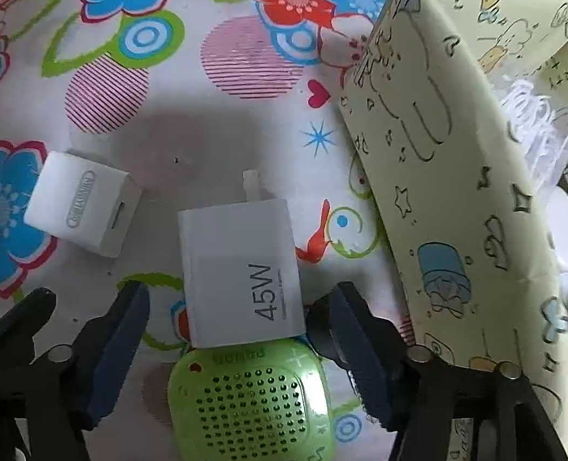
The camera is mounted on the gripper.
Of the two, the green round speaker @ column 253, row 415 and the yellow patterned fabric bin @ column 474, row 177, the farther is the green round speaker.
Along the camera's viewing axis, point column 111, row 454 is 129 mm out.
The actual distance between the small white charger @ column 84, row 210 and the yellow patterned fabric bin @ column 474, row 177 is close to 146 mm.
The distance from the camera to the small white charger @ column 84, row 210 comes out to 125 mm.
